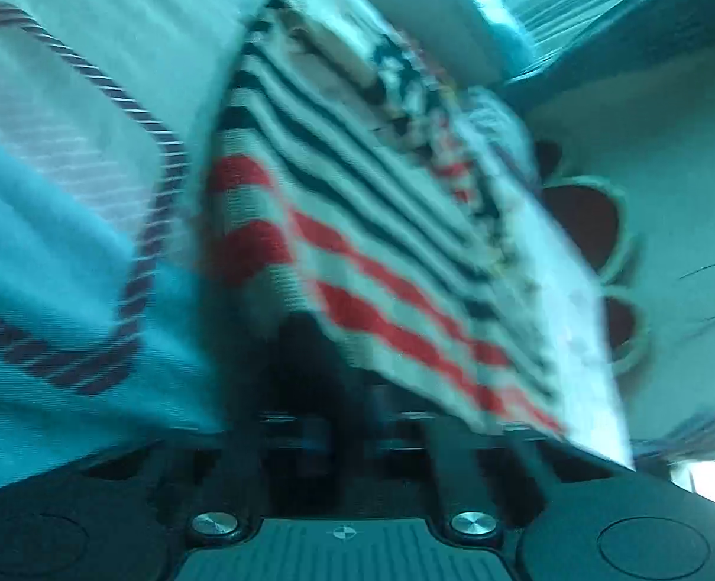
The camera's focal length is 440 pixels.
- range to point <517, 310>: 407 millimeters
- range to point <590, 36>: 1688 millimeters
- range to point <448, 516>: 66 millimeters
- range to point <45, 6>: 107 millimeters
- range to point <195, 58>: 170 millimeters
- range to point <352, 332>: 173 millimeters
